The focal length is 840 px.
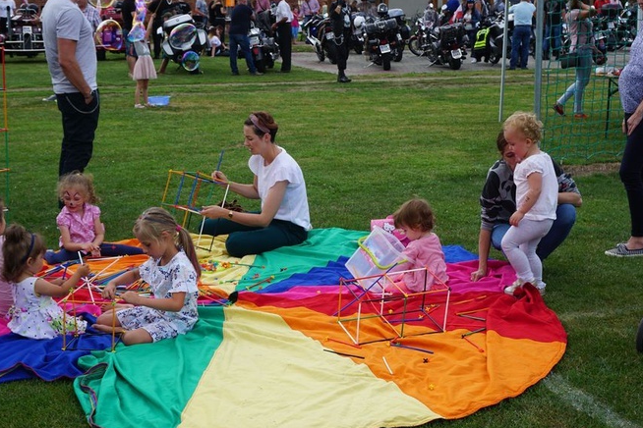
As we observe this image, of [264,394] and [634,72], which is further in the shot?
[634,72]

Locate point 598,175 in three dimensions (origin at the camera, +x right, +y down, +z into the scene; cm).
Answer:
(296, -42, 903)

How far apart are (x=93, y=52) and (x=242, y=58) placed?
1826cm

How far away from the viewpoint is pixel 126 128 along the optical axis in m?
12.3

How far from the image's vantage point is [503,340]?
15.4 feet

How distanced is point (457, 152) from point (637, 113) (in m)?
4.23

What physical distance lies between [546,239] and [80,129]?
3.75 meters

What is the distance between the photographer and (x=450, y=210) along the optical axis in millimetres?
7641

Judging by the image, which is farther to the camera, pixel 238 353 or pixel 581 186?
pixel 581 186

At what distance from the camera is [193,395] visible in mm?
4072

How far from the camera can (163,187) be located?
8.59 m

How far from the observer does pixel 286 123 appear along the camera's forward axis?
41.9ft

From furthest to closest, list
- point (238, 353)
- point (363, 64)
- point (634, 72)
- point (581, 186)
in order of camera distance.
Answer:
point (363, 64) > point (581, 186) > point (634, 72) > point (238, 353)

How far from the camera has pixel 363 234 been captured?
6835 mm

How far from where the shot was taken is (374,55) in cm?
2185

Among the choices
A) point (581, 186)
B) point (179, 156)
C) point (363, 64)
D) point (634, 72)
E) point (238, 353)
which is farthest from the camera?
point (363, 64)

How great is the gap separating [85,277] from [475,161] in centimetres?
575

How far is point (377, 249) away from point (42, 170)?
5369 millimetres

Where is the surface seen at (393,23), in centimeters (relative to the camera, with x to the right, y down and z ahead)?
(178, -470, 2065)

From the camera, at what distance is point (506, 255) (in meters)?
5.35

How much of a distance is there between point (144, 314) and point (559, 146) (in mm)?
7126

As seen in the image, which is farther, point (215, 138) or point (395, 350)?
point (215, 138)

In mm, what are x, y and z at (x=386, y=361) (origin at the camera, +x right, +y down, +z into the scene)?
(343, 778, 4425)
